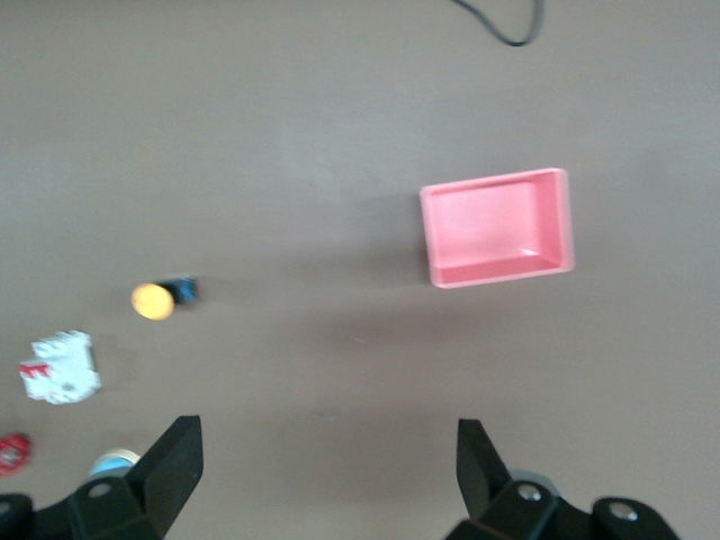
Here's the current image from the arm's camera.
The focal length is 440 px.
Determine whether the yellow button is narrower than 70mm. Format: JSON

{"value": true}

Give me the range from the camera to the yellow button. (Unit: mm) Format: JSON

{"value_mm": 471}

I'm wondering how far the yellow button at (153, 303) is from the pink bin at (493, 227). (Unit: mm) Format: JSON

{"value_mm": 397}

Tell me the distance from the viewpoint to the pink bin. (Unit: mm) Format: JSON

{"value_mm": 523}

